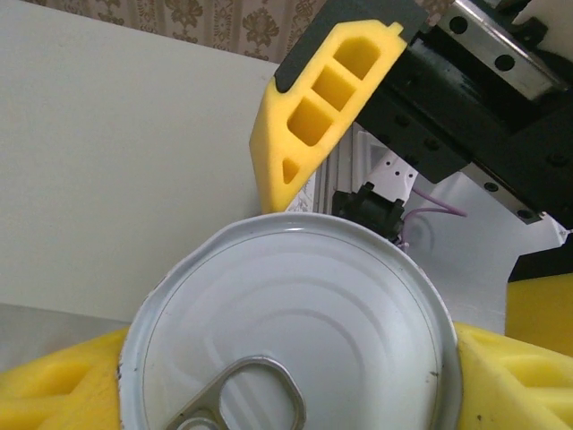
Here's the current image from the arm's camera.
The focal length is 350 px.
### Need the farther of the point at column 379, row 345 and the point at column 224, row 113 from the camera.
the point at column 224, row 113

### Would the point at column 429, row 371 be more than 0.2 metres from the camera in this shot?
no

### Please determine whether the point at column 225, row 59 is closer to the camera than the point at column 192, row 400.
no

### which one is more distant the point at column 273, row 42 or the point at column 407, row 30
the point at column 273, row 42

### Kindly provide the distance between the point at column 192, row 400 and the point at column 273, row 42. I need it in meters.
0.690 metres

